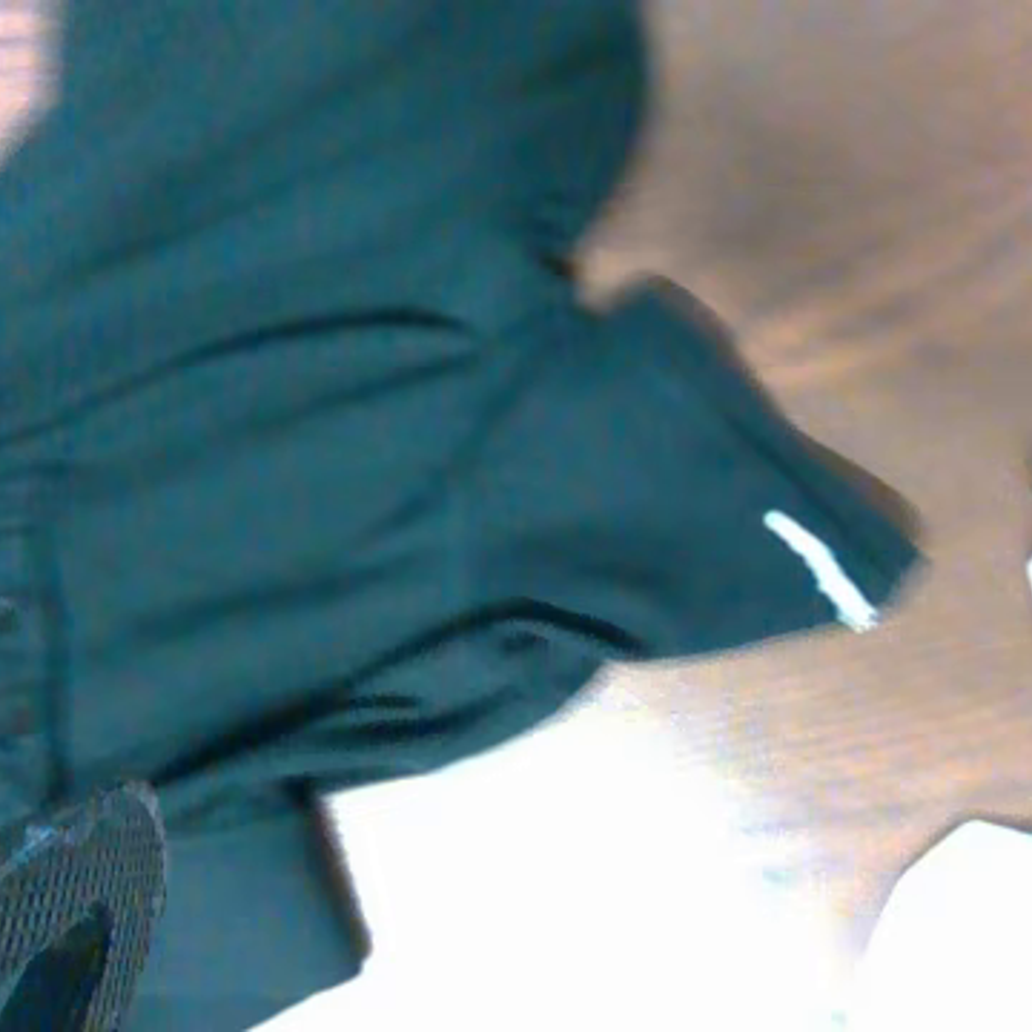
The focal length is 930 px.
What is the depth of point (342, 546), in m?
0.356
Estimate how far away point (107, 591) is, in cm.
35.9
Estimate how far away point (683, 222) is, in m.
0.362
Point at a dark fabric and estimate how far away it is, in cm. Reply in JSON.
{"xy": [285, 488], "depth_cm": 36.0}
